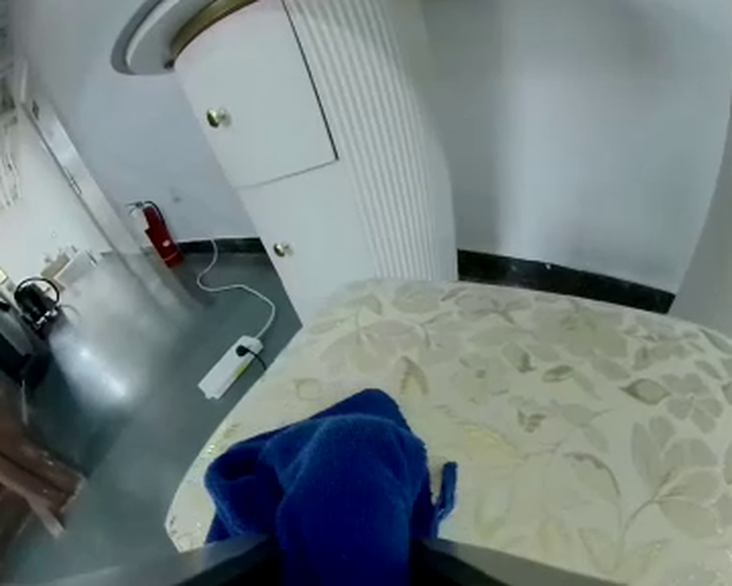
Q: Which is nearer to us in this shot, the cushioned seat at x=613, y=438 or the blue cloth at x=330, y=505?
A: blue cloth
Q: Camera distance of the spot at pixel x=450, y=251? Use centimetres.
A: 62.5
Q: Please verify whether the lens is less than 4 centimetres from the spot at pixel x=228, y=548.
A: no
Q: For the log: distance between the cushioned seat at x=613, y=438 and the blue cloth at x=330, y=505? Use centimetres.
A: 12.2
